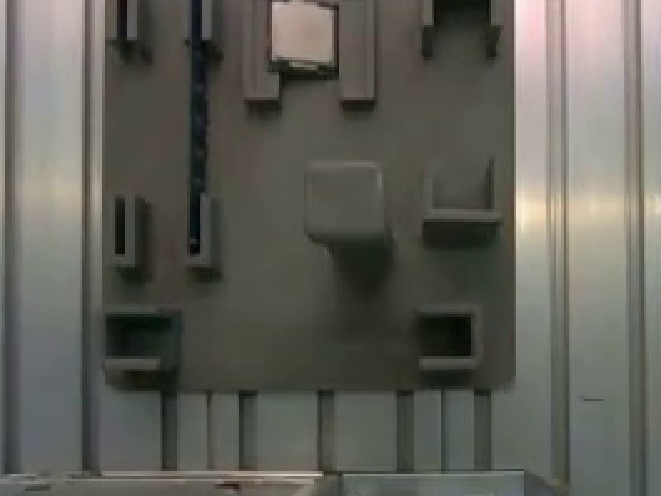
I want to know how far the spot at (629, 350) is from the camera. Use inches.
Close to 19.4 inches.
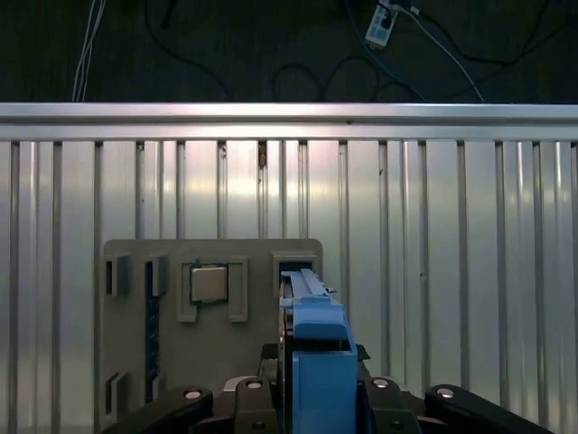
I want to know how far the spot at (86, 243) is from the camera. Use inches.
Close to 13.6 inches.
